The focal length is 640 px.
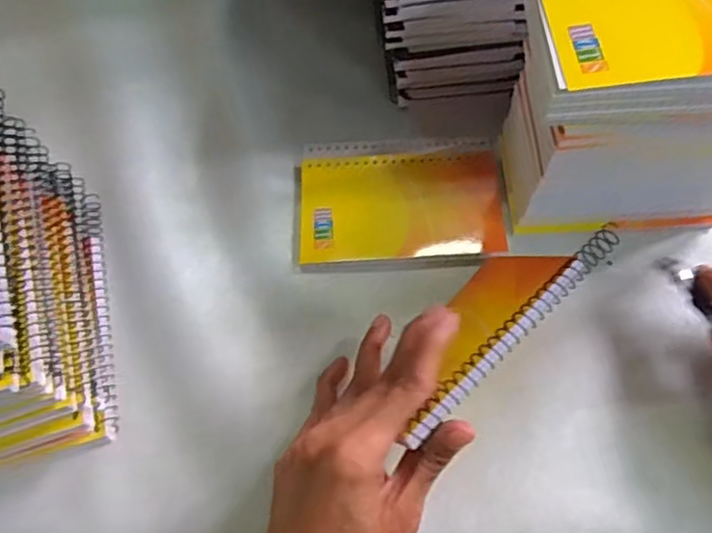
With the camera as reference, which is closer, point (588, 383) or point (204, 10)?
point (588, 383)

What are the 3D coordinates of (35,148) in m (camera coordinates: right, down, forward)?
(-0.183, -0.068, 0.383)

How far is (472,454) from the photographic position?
342mm

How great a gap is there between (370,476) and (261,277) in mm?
167

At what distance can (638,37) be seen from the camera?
0.961 ft

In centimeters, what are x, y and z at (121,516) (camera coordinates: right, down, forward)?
(-12.2, 13.0, 34.9)

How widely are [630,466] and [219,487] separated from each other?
22.0 cm

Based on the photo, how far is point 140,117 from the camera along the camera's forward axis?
46.9 cm

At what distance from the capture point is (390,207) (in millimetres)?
420

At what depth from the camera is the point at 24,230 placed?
341mm

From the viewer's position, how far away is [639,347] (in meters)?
0.367

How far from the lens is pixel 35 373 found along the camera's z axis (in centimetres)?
30.3

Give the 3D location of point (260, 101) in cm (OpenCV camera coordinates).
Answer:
(-7.0, -12.2, 48.1)

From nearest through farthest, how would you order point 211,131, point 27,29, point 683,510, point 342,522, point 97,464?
1. point 342,522
2. point 683,510
3. point 97,464
4. point 211,131
5. point 27,29

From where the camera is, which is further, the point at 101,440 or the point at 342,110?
the point at 342,110

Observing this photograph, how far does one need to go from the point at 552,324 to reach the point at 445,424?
119 millimetres

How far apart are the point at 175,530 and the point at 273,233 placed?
18.1 cm

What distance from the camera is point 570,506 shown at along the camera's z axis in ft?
1.089

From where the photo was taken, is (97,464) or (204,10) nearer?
(97,464)

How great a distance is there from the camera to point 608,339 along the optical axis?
1.211 ft

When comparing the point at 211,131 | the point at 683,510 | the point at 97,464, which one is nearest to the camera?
the point at 683,510

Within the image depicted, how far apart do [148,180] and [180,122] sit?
0.176ft

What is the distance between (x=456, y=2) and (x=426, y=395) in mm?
231
